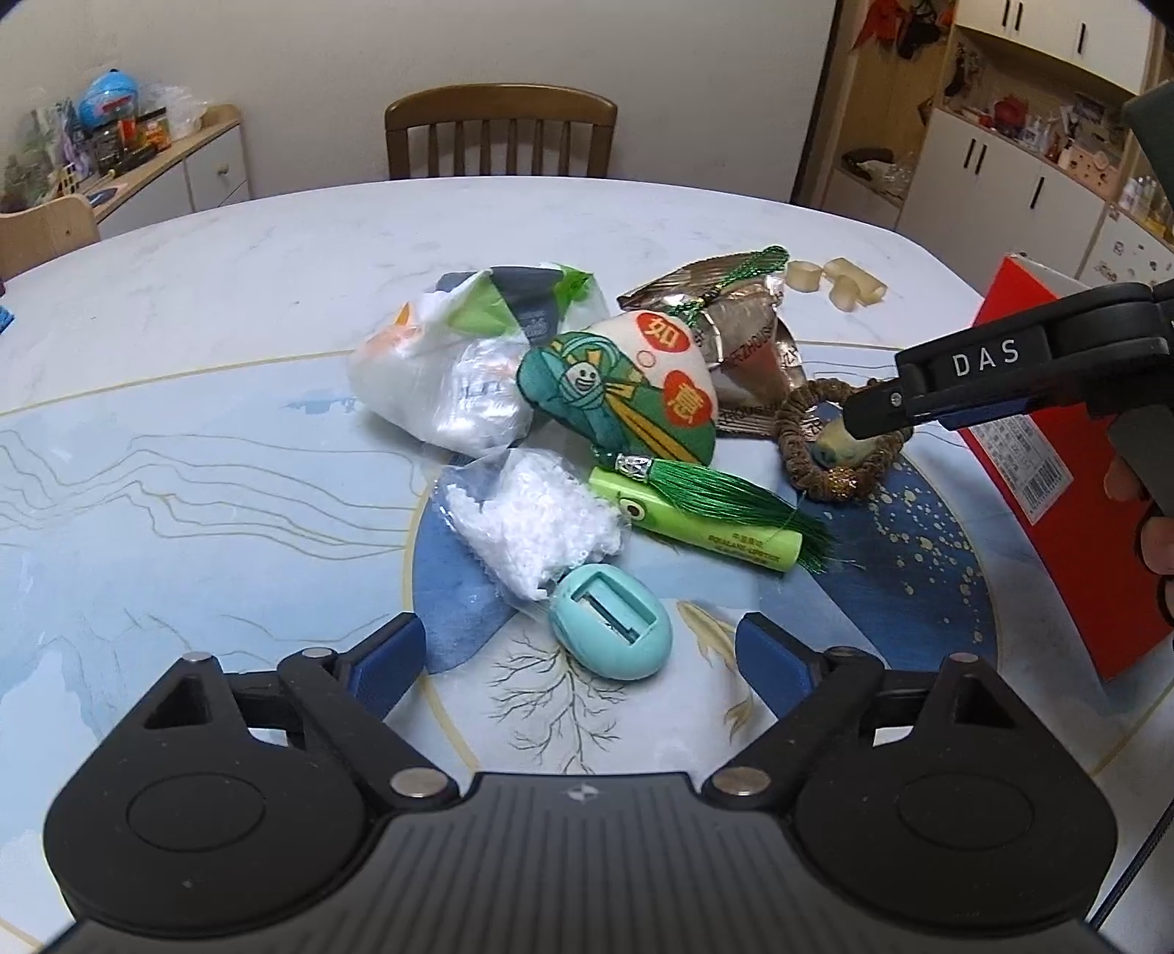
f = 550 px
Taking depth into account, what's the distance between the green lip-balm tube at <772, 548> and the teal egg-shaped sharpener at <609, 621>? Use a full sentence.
The distance of the green lip-balm tube at <772, 548> from the teal egg-shaped sharpener at <609, 621> is about 0.068 metres.
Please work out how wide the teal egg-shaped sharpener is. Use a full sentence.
To grasp the teal egg-shaped sharpener, the gripper must open about 0.039 metres.
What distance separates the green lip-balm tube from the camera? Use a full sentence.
In this image, the depth of the green lip-balm tube is roughly 0.186 metres.
